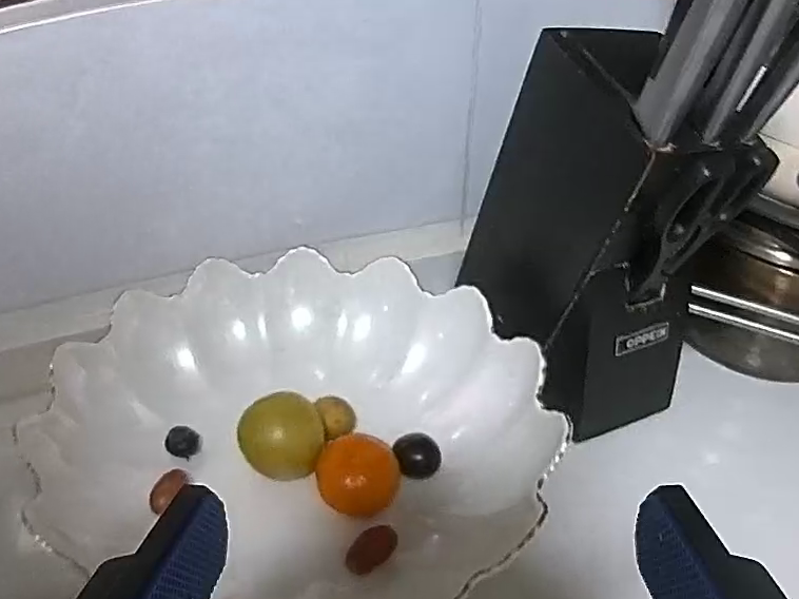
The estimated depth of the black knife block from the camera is three hundred thirty-one millimetres.
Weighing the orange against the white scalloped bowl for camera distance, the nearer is the orange.
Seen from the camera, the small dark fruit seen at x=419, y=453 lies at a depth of three hundred forty-five millimetres.
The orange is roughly forty-three millimetres across.
